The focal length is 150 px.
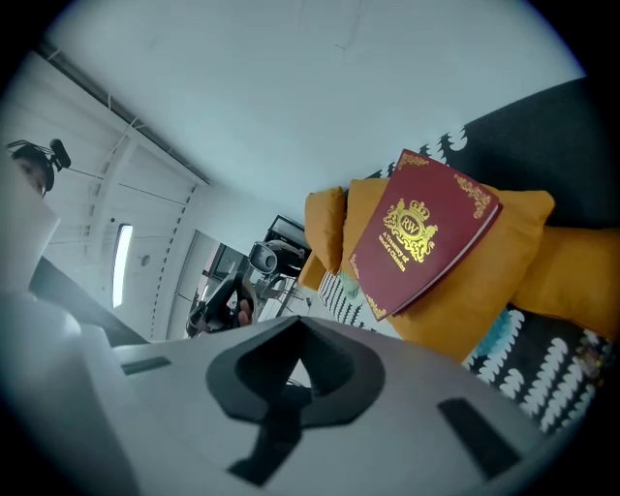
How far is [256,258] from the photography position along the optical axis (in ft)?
6.038

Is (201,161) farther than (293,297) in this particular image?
No

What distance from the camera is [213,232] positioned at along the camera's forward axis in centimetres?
275.9

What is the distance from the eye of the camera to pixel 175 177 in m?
1.856

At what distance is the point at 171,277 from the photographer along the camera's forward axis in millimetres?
2684

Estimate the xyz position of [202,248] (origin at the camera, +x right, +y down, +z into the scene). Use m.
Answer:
(-2.286, -0.026, 2.964)

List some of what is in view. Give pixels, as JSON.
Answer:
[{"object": "book", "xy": [421, 233]}]

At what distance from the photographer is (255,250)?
182.0 cm

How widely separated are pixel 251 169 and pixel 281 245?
1.021 metres

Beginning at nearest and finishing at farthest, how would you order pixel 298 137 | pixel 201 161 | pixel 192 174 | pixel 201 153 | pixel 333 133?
pixel 333 133, pixel 298 137, pixel 201 153, pixel 201 161, pixel 192 174

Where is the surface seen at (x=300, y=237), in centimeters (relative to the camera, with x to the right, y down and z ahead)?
(-5.2, -22.1, 274.5)

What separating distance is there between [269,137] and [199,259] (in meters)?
3.355

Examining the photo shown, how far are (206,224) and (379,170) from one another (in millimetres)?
3212

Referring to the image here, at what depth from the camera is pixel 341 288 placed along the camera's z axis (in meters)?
0.840

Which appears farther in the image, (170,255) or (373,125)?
(170,255)

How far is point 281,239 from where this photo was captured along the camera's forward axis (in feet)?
8.787

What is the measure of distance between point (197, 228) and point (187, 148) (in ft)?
6.339

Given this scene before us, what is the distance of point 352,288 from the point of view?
64.9 cm
